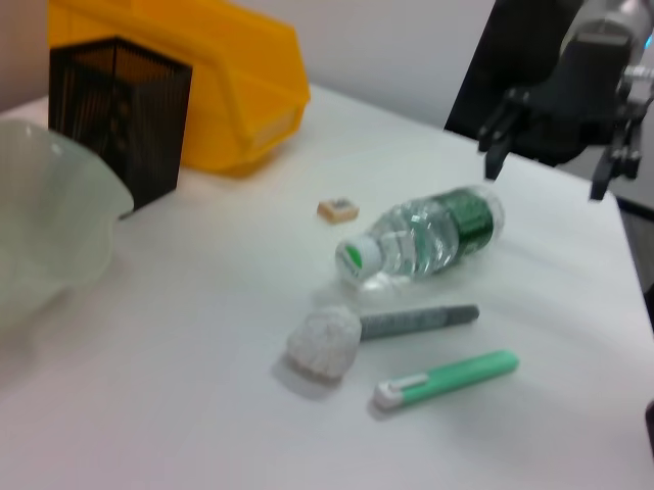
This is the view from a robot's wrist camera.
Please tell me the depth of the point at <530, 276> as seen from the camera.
55.7 centimetres.
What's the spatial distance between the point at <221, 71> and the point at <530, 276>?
31.9 centimetres.
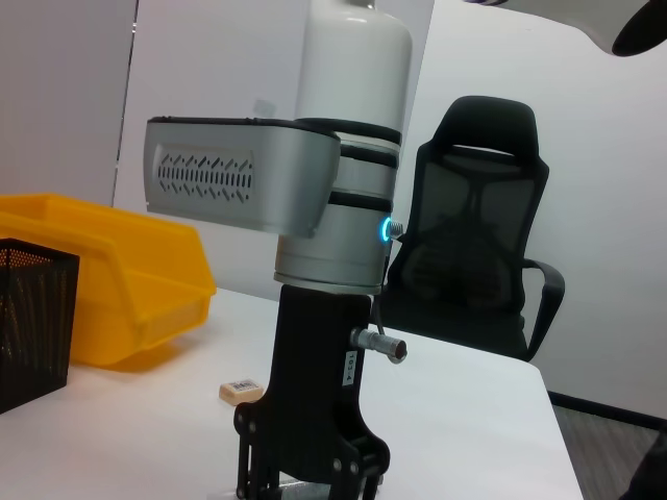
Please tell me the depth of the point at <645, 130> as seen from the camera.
233.4 centimetres.
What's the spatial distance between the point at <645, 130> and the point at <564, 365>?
94.8 centimetres.
